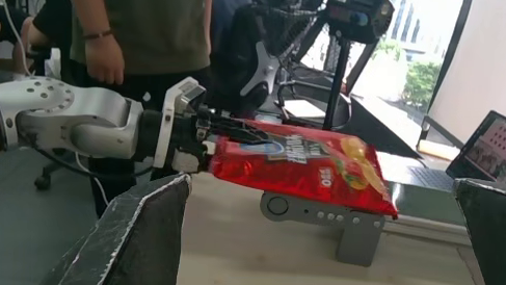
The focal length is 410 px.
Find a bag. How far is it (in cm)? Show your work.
Position in the image: (316, 164)
Edges: (217, 144), (382, 179)
Size in the image = √((382 - 217)² + (179 - 144)²) = 169 px
Actual size ≈ 18.9 cm
Depth = focal length · actual size / size in the image = 410 · 18.9 / 169 = 45.9 cm
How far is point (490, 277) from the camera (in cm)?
8.8
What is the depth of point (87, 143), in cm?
38.1
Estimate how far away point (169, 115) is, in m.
0.402
